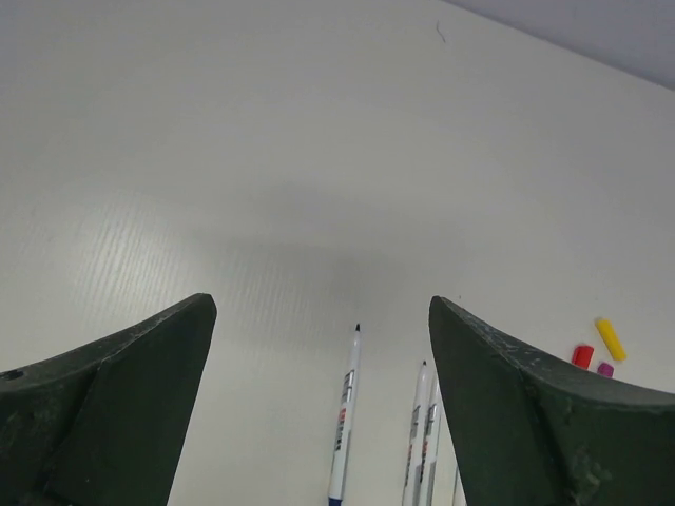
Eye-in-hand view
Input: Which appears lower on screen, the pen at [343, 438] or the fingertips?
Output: the pen at [343, 438]
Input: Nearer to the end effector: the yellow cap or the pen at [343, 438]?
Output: the pen
